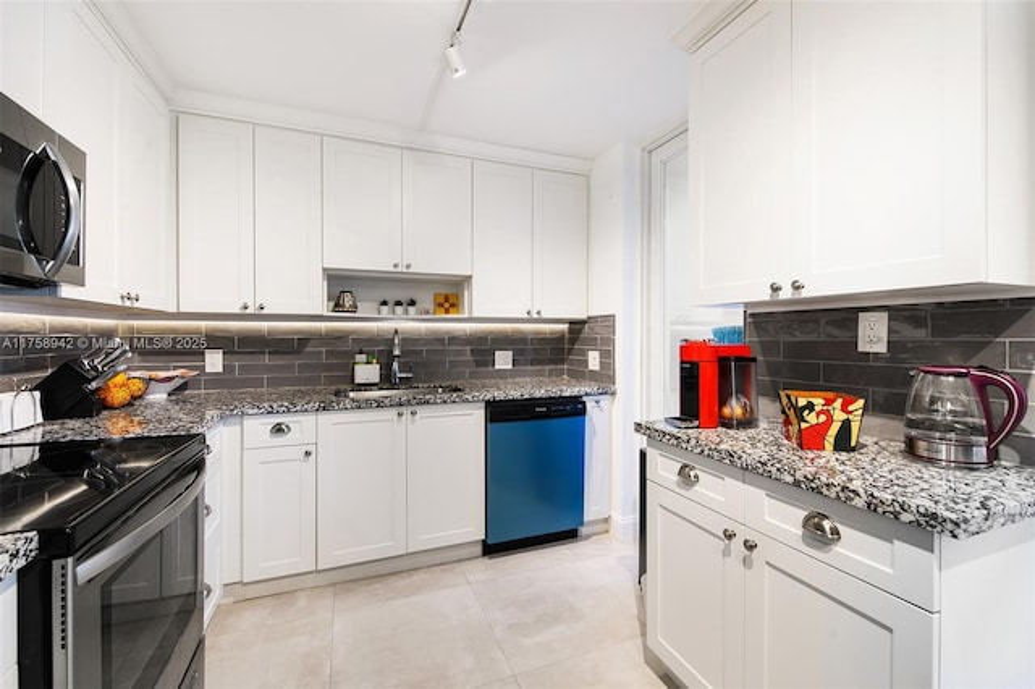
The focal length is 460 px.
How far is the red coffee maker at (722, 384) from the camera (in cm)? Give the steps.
Edge pixels: (710, 340), (710, 429)
Real size ≈ 31.5 cm
Size in the image = 429 - 340 = 89 px
Depth = focal length · real size / size in the image = 460 · 31.5 / 89 = 162.8 cm
